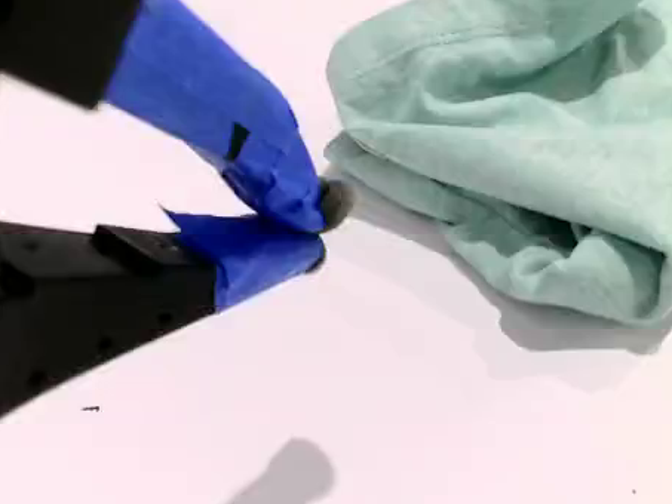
1. Estimate the true distance between the t-shirt at pixel column 576, row 132 and the point at column 597, row 288. Use centimetres. Leave out the unit.
2.6
2. Tell me if the point at column 598, row 196 is beyond 4 cm from the camera. (Y/N)
Y
3. Estimate the camera's range to the t-shirt at pixel column 576, row 132. Use centimetres. Leave out the unit.
9.2
4. Distance of the point at column 623, row 166 relative to the point at column 459, row 131, in centimetres? Leave out the unit.
2.6
5. Tell me the distance from the viewpoint to the point at column 417, row 227. Use centimetres. Leave out the unit.
11.1
